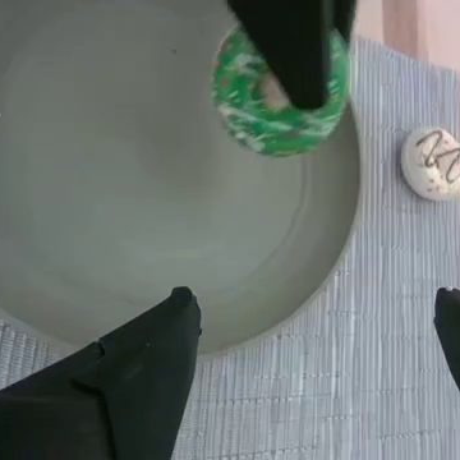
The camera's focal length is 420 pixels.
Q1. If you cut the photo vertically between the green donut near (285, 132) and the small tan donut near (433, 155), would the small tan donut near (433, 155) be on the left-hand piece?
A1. no

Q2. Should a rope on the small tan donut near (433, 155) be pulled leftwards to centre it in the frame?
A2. yes

